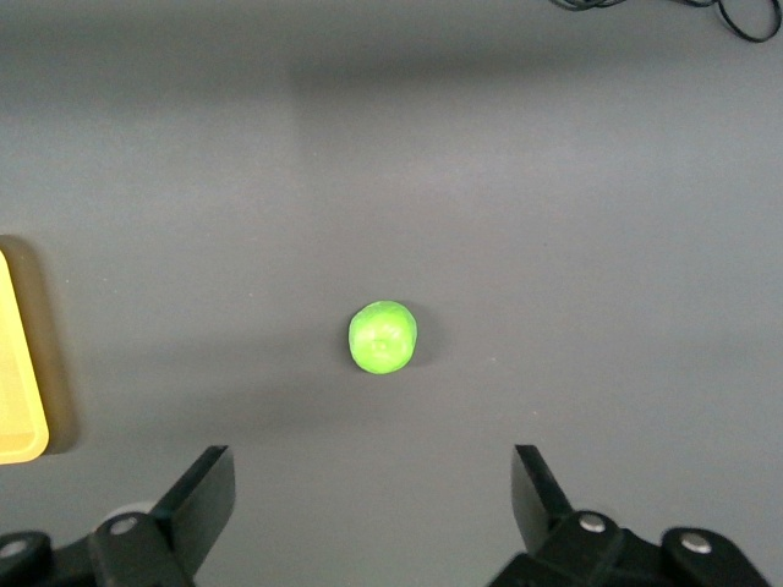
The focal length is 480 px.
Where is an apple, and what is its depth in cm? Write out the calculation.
Position in the image: (383, 338)
Opposite edges: (382, 301), (382, 373)
Apparent size = 373 - 301 = 72 px
Real size ≈ 7.6 cm
Distance = focal length * real size / apparent size = 480 * 7.6 / 72 = 50.7 cm
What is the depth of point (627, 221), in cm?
53.2
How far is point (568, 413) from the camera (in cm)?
57.4
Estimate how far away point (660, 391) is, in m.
0.572
